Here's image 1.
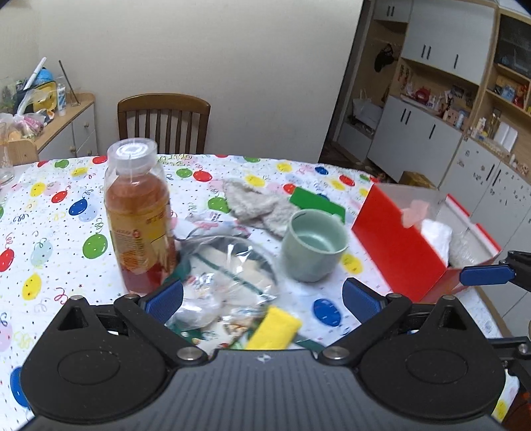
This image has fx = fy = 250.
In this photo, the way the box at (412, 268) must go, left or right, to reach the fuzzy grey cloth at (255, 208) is left.
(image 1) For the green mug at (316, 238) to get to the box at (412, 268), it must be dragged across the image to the right.
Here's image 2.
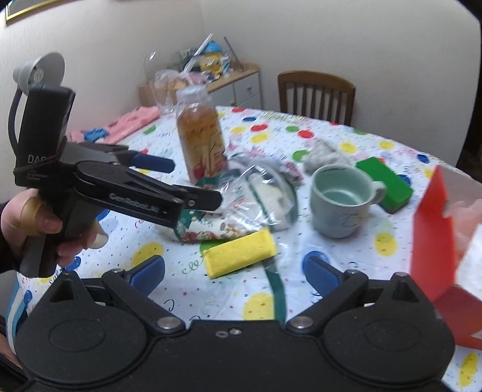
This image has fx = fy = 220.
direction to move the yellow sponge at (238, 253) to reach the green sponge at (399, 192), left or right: right
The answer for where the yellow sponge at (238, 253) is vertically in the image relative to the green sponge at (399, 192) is down.
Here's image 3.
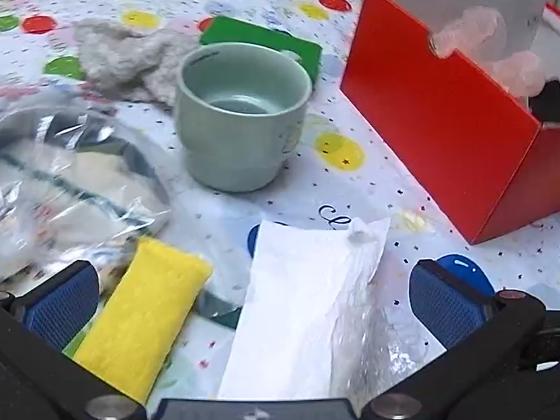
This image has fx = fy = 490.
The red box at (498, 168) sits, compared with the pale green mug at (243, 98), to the right in the photo.
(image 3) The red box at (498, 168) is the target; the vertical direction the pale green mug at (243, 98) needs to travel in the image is down.
